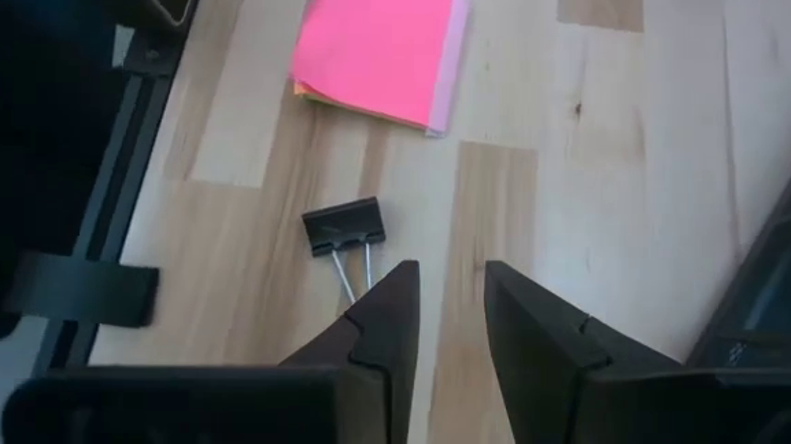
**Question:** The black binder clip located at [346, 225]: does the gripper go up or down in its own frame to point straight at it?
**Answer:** Down.

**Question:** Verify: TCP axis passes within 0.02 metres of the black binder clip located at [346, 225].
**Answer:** No.

